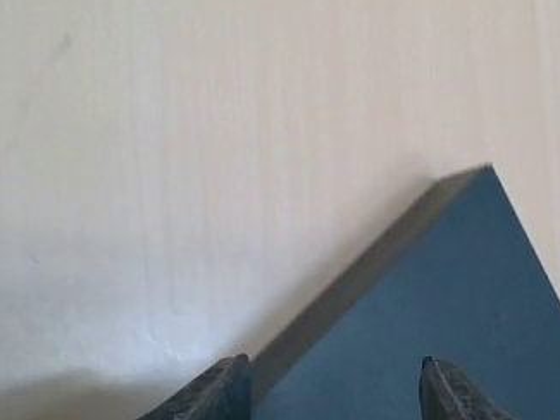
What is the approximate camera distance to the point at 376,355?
189mm

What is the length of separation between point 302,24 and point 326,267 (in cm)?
8.2

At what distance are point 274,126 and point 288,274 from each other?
0.154 ft

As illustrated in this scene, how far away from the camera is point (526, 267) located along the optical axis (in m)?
0.238

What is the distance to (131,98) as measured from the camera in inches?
7.60

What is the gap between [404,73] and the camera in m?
0.259

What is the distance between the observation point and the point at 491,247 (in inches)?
8.97

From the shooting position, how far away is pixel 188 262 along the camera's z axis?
191mm

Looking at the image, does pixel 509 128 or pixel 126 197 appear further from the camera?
pixel 509 128

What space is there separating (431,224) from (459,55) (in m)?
0.098

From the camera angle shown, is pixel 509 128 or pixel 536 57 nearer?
pixel 509 128

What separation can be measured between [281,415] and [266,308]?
0.041 m

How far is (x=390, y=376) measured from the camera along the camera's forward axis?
0.625ft

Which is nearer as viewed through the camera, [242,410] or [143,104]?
[242,410]

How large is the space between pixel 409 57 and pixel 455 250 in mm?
84

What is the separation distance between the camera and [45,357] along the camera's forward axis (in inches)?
6.50

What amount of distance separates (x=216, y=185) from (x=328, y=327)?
54 mm

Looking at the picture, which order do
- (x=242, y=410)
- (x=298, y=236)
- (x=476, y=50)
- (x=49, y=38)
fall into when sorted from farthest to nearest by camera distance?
(x=476, y=50) > (x=298, y=236) > (x=49, y=38) > (x=242, y=410)

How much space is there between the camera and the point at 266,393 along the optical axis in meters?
0.168

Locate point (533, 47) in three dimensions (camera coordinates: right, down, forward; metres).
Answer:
(0.118, -0.076, 0.313)

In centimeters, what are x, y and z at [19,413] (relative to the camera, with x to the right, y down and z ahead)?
(-6.0, 4.7, 15.9)

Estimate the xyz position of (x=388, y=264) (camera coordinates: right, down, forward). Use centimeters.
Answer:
(3.3, 1.6, 20.1)

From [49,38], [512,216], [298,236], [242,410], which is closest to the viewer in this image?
[242,410]
